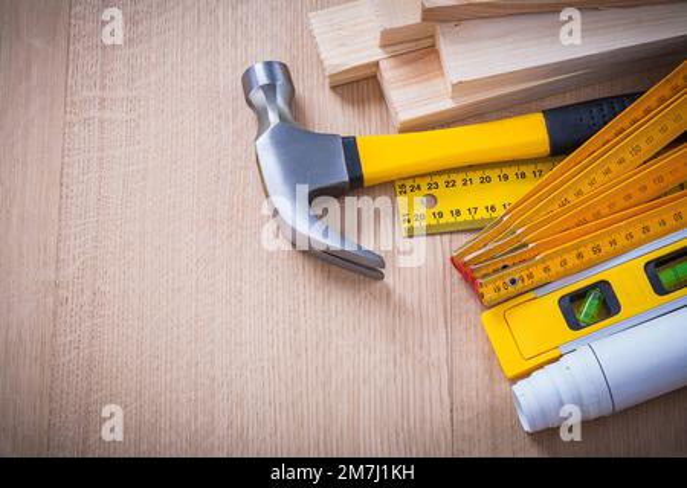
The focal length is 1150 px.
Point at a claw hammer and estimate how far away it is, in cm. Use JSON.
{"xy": [388, 156], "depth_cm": 64.8}
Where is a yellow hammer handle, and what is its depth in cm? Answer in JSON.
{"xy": [452, 148], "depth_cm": 64.7}
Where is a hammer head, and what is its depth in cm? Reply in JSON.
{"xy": [301, 170], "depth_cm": 64.2}
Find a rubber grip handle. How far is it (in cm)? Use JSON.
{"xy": [582, 121], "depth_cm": 64.9}
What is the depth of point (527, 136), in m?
0.650
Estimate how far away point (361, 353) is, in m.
0.649
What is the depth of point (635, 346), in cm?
61.6
